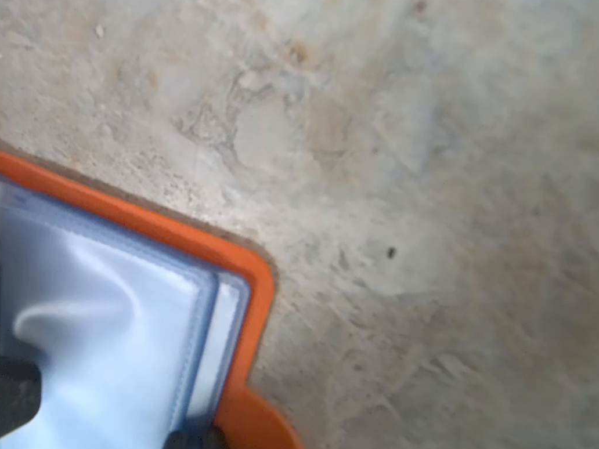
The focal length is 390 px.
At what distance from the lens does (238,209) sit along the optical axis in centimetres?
7.8

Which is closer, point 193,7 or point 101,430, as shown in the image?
point 193,7

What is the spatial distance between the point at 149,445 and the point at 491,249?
0.270ft

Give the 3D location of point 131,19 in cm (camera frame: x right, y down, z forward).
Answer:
(-3.2, -3.7, 7.0)

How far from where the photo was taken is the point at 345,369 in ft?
0.275

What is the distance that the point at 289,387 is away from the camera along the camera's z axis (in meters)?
0.087

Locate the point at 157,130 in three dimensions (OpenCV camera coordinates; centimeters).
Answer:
(-2.9, -1.8, 7.5)

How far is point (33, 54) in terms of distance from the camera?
2.89 inches

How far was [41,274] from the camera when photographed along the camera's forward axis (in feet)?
0.263

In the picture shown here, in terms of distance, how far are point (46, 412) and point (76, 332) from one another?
29 millimetres

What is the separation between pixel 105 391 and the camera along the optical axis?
3.43 inches

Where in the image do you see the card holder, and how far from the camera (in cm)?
(260, 276), 8.0 cm

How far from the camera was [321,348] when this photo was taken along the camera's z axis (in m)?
0.083

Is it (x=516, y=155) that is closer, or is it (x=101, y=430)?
(x=516, y=155)

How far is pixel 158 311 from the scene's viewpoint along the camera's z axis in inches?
3.15

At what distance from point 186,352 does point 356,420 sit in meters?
0.037

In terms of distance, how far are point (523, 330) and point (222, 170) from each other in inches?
2.24
